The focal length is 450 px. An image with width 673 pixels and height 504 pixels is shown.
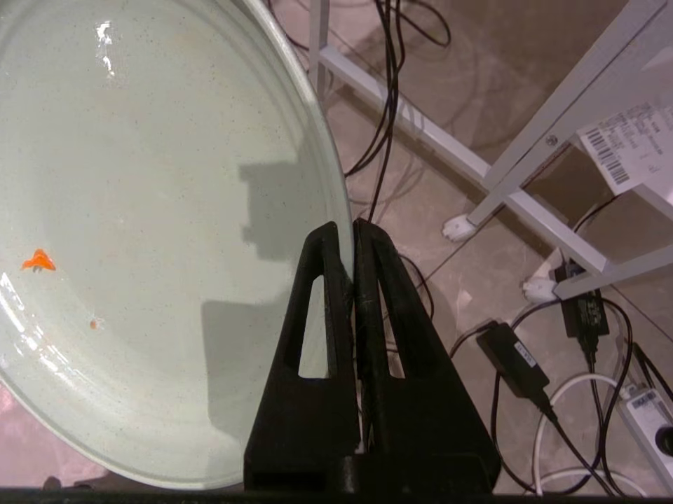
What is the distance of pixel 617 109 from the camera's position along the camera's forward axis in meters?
0.523

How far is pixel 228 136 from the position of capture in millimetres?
150

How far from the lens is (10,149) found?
6.90 inches

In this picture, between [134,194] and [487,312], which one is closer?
[134,194]

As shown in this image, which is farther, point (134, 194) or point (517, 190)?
point (517, 190)

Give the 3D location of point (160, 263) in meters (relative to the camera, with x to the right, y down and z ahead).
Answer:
(-0.072, 0.005, 0.180)

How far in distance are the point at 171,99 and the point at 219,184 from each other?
1.31 inches

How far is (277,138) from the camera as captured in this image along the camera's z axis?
0.142 meters

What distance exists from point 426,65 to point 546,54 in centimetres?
24.7

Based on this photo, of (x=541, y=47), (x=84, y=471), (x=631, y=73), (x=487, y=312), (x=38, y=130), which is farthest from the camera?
(x=541, y=47)

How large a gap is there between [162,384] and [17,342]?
0.069 meters

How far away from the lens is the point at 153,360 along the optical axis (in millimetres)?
192

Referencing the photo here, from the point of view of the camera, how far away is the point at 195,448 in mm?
178

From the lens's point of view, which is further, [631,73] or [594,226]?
[594,226]

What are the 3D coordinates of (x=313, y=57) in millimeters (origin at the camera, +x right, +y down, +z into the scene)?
(-37, -303, 704)

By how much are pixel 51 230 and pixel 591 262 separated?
0.654 metres

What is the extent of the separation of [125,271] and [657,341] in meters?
0.892

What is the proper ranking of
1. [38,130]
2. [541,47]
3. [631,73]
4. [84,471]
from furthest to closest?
[541,47], [84,471], [631,73], [38,130]

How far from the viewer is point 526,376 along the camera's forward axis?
0.719 metres

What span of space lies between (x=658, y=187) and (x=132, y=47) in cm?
54.4

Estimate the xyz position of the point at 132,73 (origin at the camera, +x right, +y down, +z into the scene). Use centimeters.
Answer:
(-7.2, -6.3, 15.4)

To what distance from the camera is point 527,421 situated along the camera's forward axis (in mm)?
737

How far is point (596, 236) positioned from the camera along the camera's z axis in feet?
2.733
